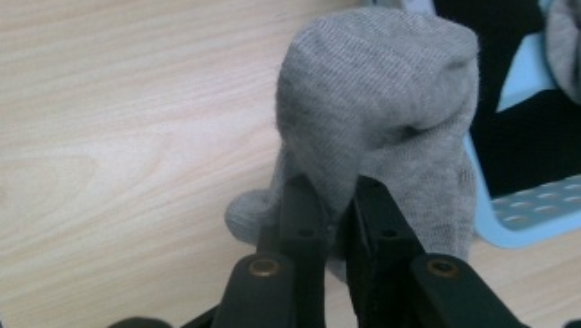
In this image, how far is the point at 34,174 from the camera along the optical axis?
0.680 ft

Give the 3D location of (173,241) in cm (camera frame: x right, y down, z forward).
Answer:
(-6.5, 4.3, 21.5)

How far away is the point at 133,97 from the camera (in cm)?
21.4

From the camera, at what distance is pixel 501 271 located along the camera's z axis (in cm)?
23.8

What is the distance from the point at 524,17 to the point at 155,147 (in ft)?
0.75

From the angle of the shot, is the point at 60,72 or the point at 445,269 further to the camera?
the point at 60,72

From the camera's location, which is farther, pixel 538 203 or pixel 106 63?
pixel 106 63

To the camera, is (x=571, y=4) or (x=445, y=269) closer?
(x=445, y=269)

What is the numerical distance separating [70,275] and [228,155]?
0.352 ft

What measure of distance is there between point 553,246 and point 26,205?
312 mm

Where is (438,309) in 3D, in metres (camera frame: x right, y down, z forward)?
(0.023, 0.023, 0.059)

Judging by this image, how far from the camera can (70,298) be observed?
208mm

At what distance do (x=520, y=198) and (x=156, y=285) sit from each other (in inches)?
7.79

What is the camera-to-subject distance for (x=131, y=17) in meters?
0.21

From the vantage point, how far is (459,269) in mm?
69

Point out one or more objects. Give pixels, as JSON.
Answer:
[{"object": "ribbed grey sock", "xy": [381, 92]}]

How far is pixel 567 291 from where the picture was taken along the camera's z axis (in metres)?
0.24

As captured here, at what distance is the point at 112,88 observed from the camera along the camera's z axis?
0.21 metres
